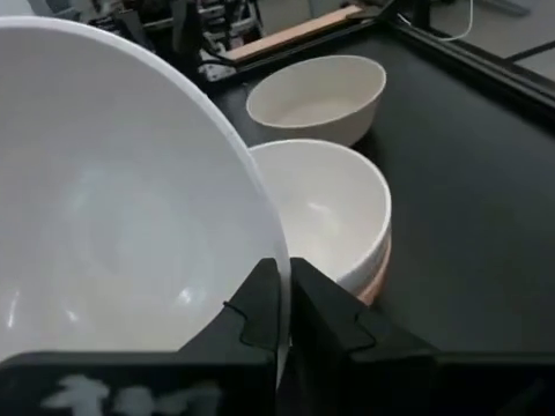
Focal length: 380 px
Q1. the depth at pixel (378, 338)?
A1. 6.3 centimeters.

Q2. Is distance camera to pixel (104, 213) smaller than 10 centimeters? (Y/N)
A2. N.

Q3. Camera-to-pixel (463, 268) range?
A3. 31.8 centimeters.

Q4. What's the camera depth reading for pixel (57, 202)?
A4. 14.6 centimeters.

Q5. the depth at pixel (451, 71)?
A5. 53.8 centimeters.

